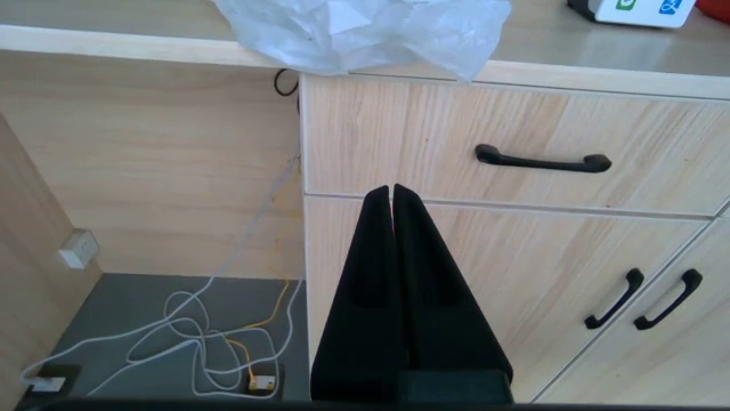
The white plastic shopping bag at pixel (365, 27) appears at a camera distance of 0.202 metres.
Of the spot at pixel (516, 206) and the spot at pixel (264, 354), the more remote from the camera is the spot at pixel (264, 354).
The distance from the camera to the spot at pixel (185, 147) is 0.901 metres.
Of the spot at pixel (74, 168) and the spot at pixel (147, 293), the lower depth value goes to the spot at pixel (74, 168).
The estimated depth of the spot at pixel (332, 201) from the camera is 0.391 metres.
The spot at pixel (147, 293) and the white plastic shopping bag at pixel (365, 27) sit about 1.197 metres from each other.
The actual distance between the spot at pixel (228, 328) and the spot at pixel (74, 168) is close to 0.565 metres.
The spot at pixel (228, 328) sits 1.094 metres from the camera.
